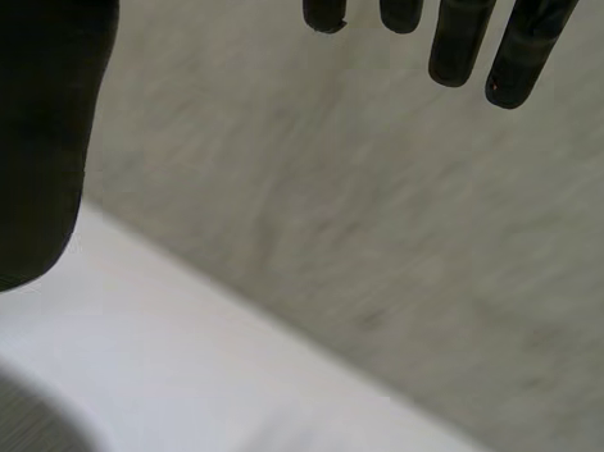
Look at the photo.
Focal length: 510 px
Between point (x=509, y=373) and point (x=144, y=12), the one closer to the camera is point (x=509, y=373).
The picture puts point (x=360, y=202) at a depth of 65.5 centimetres.
The camera sees point (x=584, y=403) at a depth of 59.0 centimetres.
Along the camera's viewing axis, point (x=298, y=325) is 68.8 centimetres out.
Taking depth into account, point (x=353, y=229) and point (x=360, y=202) are 3.7 centimetres apart.
